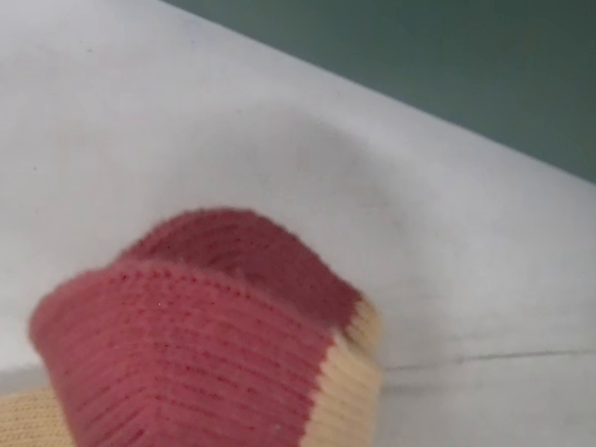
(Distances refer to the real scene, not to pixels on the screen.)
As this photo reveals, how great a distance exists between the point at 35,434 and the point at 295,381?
0.238 ft

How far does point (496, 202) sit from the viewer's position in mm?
125

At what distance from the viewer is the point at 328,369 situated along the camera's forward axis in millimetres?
80

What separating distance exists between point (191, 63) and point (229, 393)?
3.26 inches

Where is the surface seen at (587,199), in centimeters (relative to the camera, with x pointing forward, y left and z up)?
(12.4, -6.1, 0.4)

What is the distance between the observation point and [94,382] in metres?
0.08

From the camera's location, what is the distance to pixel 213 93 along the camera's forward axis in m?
0.13

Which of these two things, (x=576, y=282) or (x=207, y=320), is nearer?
(x=207, y=320)

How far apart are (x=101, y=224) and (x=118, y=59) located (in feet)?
0.12

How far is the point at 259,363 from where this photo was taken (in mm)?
75

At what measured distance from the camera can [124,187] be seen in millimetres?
130

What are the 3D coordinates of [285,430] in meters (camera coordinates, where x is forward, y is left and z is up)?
(0.078, 0.002, -0.028)

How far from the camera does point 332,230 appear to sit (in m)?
0.13

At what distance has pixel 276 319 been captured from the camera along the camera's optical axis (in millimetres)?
76

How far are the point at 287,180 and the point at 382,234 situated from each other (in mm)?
24

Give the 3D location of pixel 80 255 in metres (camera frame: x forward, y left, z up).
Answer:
(0.128, 0.051, -0.007)

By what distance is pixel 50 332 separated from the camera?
78 mm

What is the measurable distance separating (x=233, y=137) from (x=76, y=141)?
0.04 m

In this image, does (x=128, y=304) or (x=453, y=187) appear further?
(x=453, y=187)

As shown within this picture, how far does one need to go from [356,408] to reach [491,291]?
50 mm
